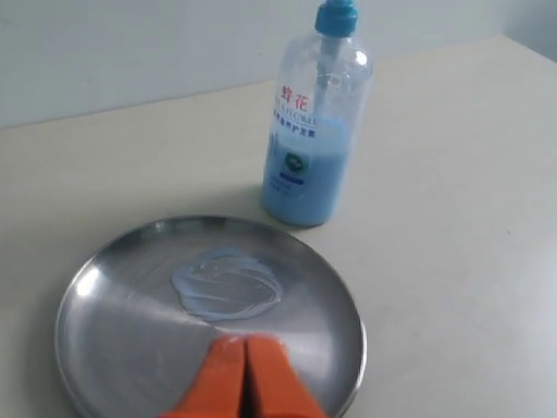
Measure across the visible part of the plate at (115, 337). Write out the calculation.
Physical size ≈ 25.5 cm
Edges: (55, 347), (354, 306)
Size in the image = √((354 − 55)² + (347 − 306)²) = 302 px
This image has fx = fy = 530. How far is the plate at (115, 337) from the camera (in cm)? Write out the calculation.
Depth = focal length × physical size / size in the image = 530 × 25.5 / 302 = 44.8 cm
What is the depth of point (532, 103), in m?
0.828
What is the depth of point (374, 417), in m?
0.417
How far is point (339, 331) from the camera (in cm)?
46.9
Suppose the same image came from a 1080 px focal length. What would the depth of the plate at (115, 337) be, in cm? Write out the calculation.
Depth = focal length × physical size / size in the image = 1080 × 25.5 / 302 = 91.2 cm
